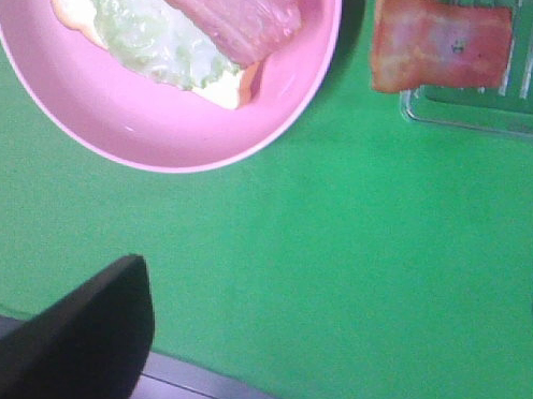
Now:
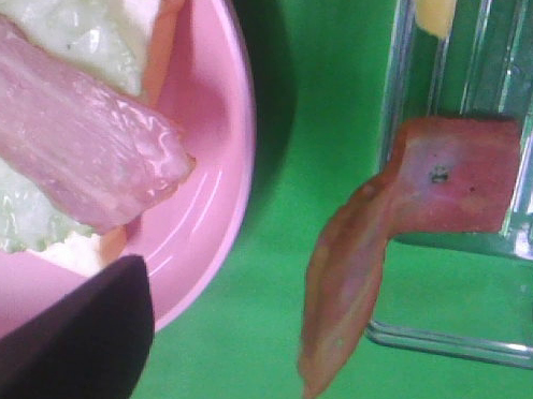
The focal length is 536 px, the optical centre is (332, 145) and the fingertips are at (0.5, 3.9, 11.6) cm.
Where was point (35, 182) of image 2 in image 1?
[208, 35]
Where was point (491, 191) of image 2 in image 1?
[492, 56]
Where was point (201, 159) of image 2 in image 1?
[302, 41]
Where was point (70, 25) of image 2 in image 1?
out of view
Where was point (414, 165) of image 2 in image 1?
[441, 38]
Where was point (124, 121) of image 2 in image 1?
out of view
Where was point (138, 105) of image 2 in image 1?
out of view
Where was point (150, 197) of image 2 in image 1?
[277, 43]
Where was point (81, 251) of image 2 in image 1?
[227, 88]
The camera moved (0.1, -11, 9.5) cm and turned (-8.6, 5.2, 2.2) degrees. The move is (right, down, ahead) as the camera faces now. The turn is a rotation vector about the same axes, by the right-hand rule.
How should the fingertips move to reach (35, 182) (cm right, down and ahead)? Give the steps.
Same point in image 1: (208, 35)
Lens distortion: small
Corrected for the turn = (208, 35) rotated by (8.6, -5.2, -2.2) degrees = (143, -50)
Parallax in y = -50 - 182 = -232 px
Pixels from centre = -50 - 145 = -195 px
Depth = (focal length * move down - pixels from centre * move ahead) / parallax = (536 * (-11) - (-195) * 9.5) / (-232) = (-5896 - (-1852.5)) / (-232) = -4043.5 / (-232) = 17.4 cm
Right of the camera = (x - centre x) * depth / focal length = (35 - 332) * 17.4 / 536 = -9.6 cm
Down from the camera = (y - centre y) * depth / focal length = (182 - 145) * 17.4 / 536 = 1.2 cm
From the fingertips = (right, down, depth) - fingertips = (-9.6, 1.2, 17.4) - (0.5, 3.9, 11.6) = (-10.1, -2.7, 5.8) cm
Between the fingers? no
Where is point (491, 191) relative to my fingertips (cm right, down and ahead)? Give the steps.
Same point in image 1: (492, 56)
Lens distortion: small
Corrected for the turn = (492, 56) rotated by (8.6, -5.2, -2.2) degrees = (440, -32)
Parallax in y = -32 - 191 = -223 px
Pixels from centre = -32 - 145 = -177 px
Depth = (focal length * move down - pixels from centre * move ahead) / parallax = (536 * (-11) - (-177) * 9.5) / (-223) = (-5896 - (-1681.5)) / (-223) = -4214.5 / (-223) = 18.9 cm
Right of the camera = (x - centre x) * depth / focal length = (491 - 332) * 18.9 / 536 = 5.6 cm
Down from the camera = (y - centre y) * depth / focal length = (191 - 145) * 18.9 / 536 = 1.6 cm
From the fingertips = (right, down, depth) - fingertips = (5.6, 1.6, 18.9) - (0.5, 3.9, 11.6) = (5.1, -2.3, 7.3) cm
Between the fingers? no
